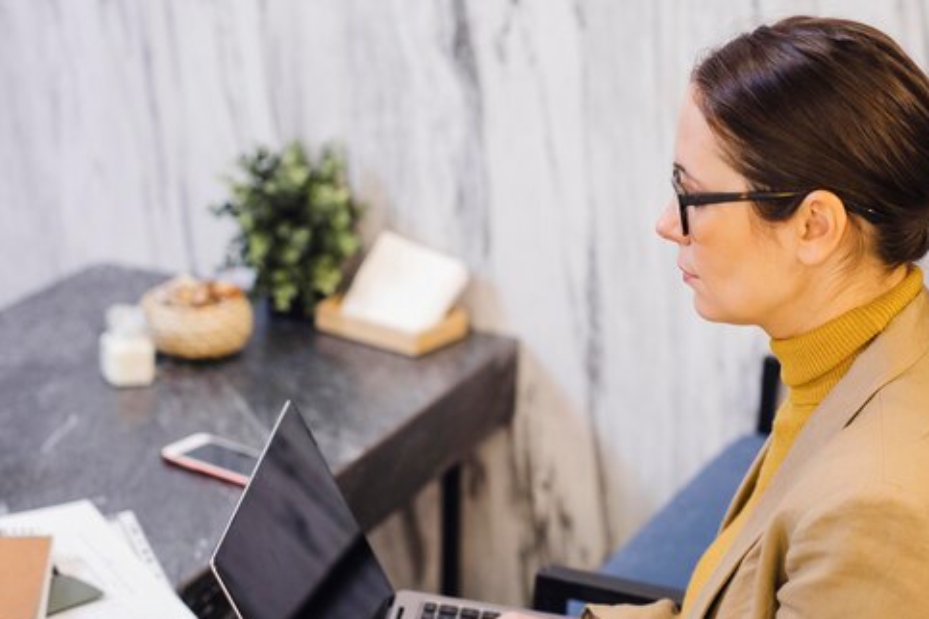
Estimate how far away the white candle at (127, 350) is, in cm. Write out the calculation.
Edge pixels: (127, 303), (127, 388)
Actual span across the line of sight ≈ 12.0 cm
Apparent span = 388 - 303 = 85 px
Focal length ≈ 1470 px
Depth = focal length * actual span / apparent span = 1470 * 12.0 / 85 = 207.5 cm
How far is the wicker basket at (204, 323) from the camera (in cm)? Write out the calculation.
Edge pixels: (144, 318), (253, 318)
Actual span across the line of sight ≈ 16.1 cm
Apparent span = 253 - 144 = 109 px
Depth = focal length * actual span / apparent span = 1470 * 16.1 / 109 = 217.1 cm
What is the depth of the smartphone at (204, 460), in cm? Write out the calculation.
Edge pixels: (163, 447), (251, 475)
Actual span across the line of sight ≈ 11.9 cm
Apparent span = sqrt((251 - 163)^2 + (475 - 447)^2) = 92 px
Depth = focal length * actual span / apparent span = 1470 * 11.9 / 92 = 190.1 cm
